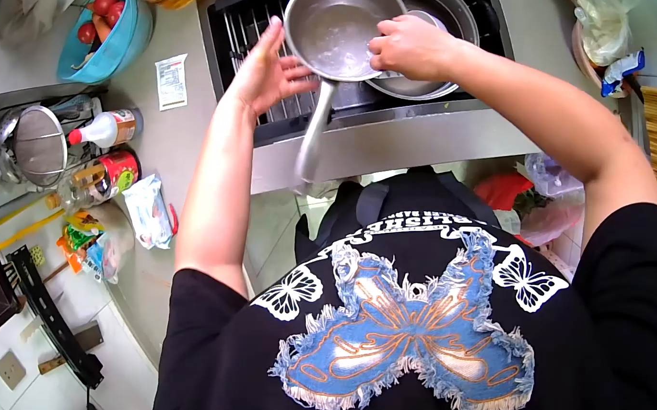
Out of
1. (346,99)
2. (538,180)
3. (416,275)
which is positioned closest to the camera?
(416,275)

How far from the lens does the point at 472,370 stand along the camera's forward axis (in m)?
0.150

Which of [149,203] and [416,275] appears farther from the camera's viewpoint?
[149,203]

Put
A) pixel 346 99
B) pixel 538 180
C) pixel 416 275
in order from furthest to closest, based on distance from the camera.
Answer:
pixel 346 99 > pixel 538 180 > pixel 416 275

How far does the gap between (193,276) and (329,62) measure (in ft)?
1.240

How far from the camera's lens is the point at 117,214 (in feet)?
2.396

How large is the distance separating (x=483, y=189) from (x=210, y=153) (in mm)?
1072

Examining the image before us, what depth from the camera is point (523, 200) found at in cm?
99.1

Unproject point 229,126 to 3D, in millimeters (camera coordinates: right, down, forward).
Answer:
(-126, -102, 356)

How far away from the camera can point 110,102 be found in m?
0.634

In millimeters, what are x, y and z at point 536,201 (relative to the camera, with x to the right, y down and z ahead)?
(799, -27, 929)

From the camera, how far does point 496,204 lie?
0.874 metres

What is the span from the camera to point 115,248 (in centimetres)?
66.6

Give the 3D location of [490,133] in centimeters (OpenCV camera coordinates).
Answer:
(34.2, -15.6, 54.3)

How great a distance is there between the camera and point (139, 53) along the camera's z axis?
1.826ft

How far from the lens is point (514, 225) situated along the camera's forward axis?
2.532 ft

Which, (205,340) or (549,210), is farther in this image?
(549,210)

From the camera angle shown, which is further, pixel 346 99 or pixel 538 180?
pixel 346 99

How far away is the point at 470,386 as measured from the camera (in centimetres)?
14.3

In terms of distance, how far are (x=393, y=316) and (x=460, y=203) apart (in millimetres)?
254

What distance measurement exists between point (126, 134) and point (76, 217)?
0.987 ft

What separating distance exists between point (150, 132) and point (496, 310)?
0.801m

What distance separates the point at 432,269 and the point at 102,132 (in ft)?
2.259
